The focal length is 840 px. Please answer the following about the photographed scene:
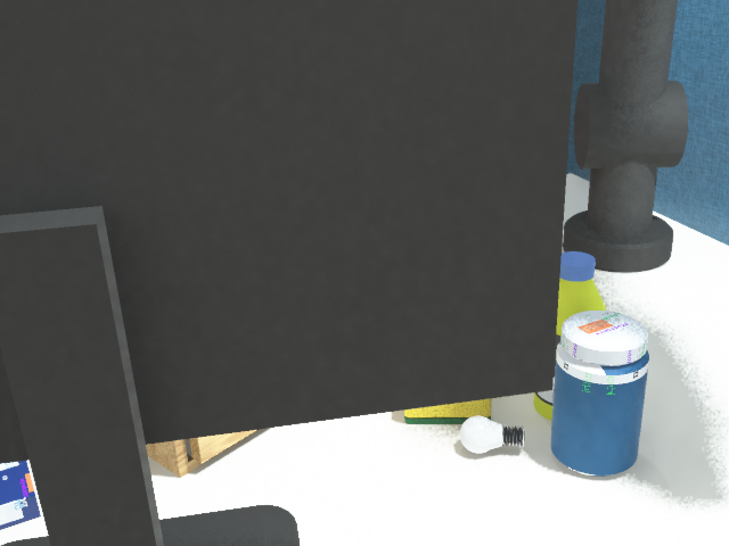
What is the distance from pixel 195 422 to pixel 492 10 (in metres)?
0.27

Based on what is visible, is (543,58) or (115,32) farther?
(543,58)

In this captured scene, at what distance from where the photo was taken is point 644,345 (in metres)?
0.60

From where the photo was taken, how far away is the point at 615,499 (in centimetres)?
61.6

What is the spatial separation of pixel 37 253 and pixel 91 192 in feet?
0.13

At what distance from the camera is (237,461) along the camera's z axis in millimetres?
675

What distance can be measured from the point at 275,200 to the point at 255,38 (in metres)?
0.08

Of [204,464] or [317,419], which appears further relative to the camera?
[204,464]

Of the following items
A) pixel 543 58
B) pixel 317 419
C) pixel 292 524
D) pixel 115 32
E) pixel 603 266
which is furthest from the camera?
pixel 603 266

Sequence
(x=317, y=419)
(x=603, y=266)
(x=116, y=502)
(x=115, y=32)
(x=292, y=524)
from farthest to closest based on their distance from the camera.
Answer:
(x=603, y=266)
(x=292, y=524)
(x=317, y=419)
(x=116, y=502)
(x=115, y=32)

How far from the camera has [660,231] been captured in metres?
0.98

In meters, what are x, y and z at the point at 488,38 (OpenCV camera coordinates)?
(0.061, -0.115, 0.410)

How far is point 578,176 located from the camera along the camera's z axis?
127.9 cm

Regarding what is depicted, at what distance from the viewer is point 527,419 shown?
0.71m

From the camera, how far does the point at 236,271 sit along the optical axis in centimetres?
43.8

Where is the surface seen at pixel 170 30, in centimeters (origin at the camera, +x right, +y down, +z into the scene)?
(-8.9, -11.1, 38.4)

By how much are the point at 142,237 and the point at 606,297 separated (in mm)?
618

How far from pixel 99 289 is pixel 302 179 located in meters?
0.11

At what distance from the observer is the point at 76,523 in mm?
454

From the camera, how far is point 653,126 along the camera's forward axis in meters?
0.91

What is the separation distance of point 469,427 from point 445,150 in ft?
0.98

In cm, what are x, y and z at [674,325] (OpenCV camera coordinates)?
(31.4, 5.4, 84.8)

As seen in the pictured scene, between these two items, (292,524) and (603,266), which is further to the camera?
(603,266)
